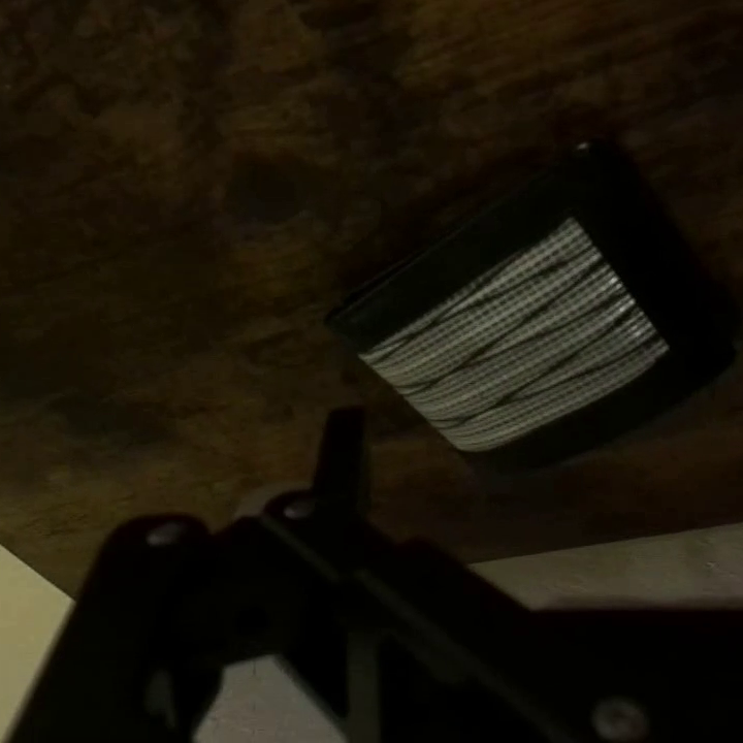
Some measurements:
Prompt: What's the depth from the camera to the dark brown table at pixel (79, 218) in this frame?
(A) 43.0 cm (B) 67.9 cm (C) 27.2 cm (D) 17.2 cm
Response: C

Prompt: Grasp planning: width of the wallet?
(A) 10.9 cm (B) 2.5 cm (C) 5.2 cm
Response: A

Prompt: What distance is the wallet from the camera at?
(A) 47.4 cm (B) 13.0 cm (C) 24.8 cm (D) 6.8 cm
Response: C

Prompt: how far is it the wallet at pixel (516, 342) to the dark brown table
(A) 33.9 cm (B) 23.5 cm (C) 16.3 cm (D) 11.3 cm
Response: C

